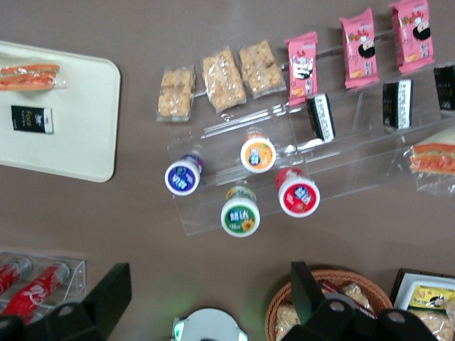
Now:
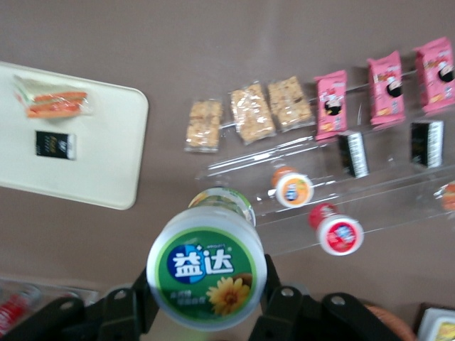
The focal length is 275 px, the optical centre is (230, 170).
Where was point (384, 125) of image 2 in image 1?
[357, 88]
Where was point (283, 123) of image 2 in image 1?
[253, 90]
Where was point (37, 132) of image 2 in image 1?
[12, 106]
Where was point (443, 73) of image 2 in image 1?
[419, 30]
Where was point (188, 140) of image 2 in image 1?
[159, 110]
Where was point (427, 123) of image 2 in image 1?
[396, 83]
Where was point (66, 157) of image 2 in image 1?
[44, 131]
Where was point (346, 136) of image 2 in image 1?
[313, 99]
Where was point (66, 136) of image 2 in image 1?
[42, 109]
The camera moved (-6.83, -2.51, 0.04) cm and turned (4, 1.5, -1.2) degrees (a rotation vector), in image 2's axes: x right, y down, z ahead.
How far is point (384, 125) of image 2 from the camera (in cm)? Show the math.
Same point in image 1: (357, 88)
Lens distortion: small
With the camera's turn undone = (357, 88) rotated by (-4, -1.5, 1.2) degrees = (348, 112)
Parallax in x = 348 - 384 = -36 px
Pixels from centre = 348 - 230 = 118 px
Depth = (focal length · move right - pixels from centre · move ahead) / parallax = (275 · (-6.83) - 118 · 0.04) / (-36) = (-1878.25 - 4.72) / (-36) = -1882.97 / (-36) = 52.3 cm
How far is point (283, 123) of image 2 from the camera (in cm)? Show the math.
Same point in image 1: (253, 90)
Lens distortion: small
With the camera's turn undone = (253, 90) rotated by (-4, -1.5, 1.2) degrees = (247, 111)
Parallax in x = 247 - 283 = -36 px
Pixels from centre = 247 - 230 = 17 px
Depth = (focal length · move right - pixels from centre · move ahead) / parallax = (275 · (-6.83) - 17 · 0.04) / (-36) = (-1878.25 - 0.68) / (-36) = -1878.93 / (-36) = 52.2 cm
